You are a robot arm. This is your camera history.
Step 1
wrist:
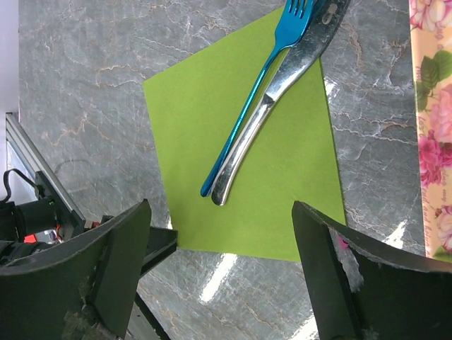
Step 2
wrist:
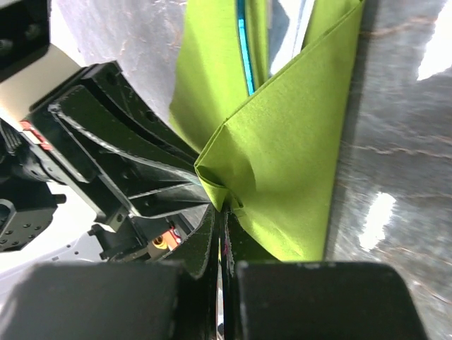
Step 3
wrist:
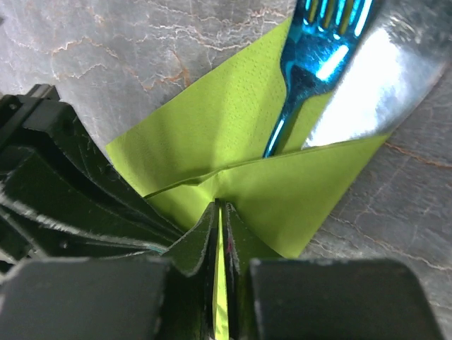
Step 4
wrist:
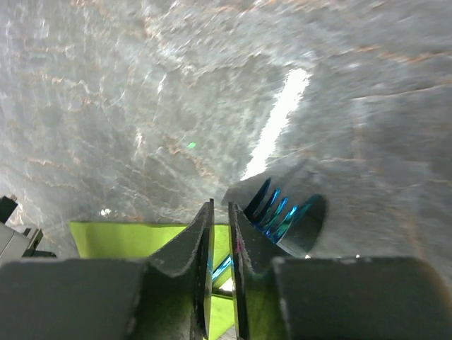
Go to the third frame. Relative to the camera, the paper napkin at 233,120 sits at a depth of 12.7 centimeters.
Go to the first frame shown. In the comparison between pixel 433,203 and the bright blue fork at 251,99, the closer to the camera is pixel 433,203.
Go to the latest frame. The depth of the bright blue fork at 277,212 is 14.0 centimeters.
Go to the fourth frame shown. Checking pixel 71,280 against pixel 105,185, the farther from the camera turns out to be pixel 105,185.
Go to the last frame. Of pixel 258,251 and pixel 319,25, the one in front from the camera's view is pixel 258,251.
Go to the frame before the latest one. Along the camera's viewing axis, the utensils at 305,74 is 9.7 centimeters out.
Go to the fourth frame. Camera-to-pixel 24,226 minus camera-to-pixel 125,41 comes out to 17.7 centimeters.
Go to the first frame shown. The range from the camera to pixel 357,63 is 17.9 centimeters.
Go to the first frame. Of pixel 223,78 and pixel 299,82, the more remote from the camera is pixel 223,78.
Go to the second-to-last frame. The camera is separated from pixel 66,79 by 23.0 centimeters.
